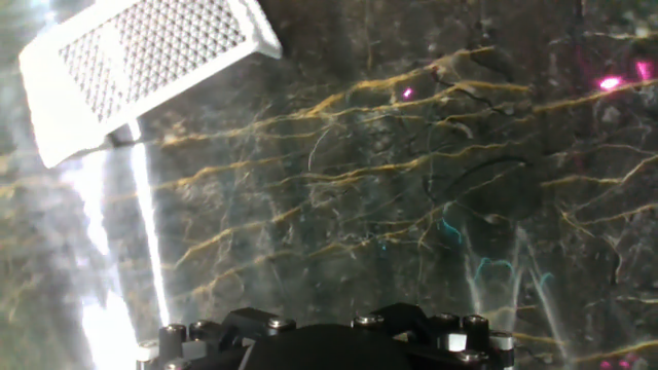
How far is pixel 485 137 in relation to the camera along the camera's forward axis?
0.827 ft

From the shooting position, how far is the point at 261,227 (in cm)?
26.9

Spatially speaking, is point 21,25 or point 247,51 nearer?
point 247,51

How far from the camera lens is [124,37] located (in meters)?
0.251

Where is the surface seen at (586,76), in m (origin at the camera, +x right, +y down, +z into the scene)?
(0.133, -0.054, 0.244)

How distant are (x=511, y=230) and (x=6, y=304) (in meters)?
0.306

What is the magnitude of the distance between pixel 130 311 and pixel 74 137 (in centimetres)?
12.5

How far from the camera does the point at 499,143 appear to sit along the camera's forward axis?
0.828ft

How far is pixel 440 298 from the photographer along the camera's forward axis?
0.889 ft

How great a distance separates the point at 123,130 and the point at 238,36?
0.277 feet

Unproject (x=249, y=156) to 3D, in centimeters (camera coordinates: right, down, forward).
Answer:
(-4.7, -1.4, 26.2)

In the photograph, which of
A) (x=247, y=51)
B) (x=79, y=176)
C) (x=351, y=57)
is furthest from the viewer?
(x=79, y=176)

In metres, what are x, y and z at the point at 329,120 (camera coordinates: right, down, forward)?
(-0.001, -0.033, 0.255)

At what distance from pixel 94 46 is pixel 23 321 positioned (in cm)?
17.5

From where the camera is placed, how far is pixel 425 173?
0.258 meters

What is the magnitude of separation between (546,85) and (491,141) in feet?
0.129

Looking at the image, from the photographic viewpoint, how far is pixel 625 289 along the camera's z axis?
26.4cm

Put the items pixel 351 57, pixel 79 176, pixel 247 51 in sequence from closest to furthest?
pixel 247 51
pixel 351 57
pixel 79 176

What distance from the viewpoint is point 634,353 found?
27.1 cm

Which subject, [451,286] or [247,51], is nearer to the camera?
[247,51]

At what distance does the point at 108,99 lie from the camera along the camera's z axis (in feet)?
0.841

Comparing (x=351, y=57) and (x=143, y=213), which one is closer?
(x=351, y=57)

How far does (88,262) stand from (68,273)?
1.5cm
